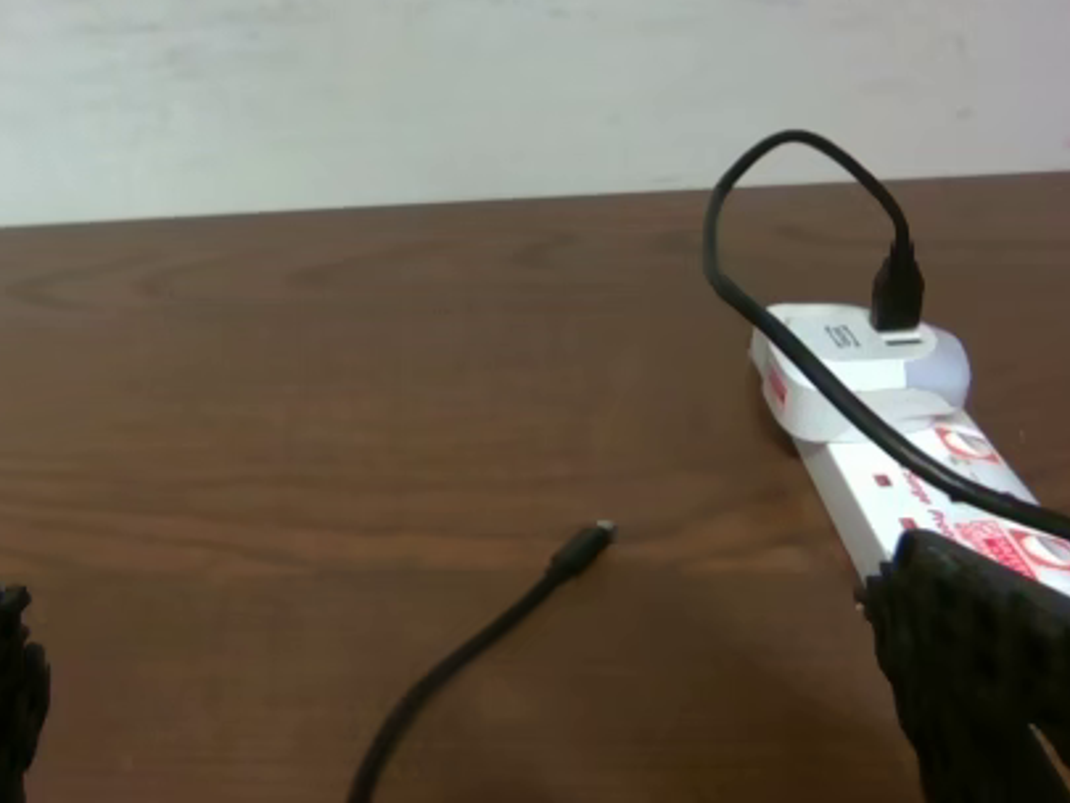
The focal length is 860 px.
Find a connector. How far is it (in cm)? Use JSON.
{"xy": [899, 286], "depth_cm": 31.6}
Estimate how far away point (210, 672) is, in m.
0.289
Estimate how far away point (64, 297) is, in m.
0.536
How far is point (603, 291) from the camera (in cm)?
48.4
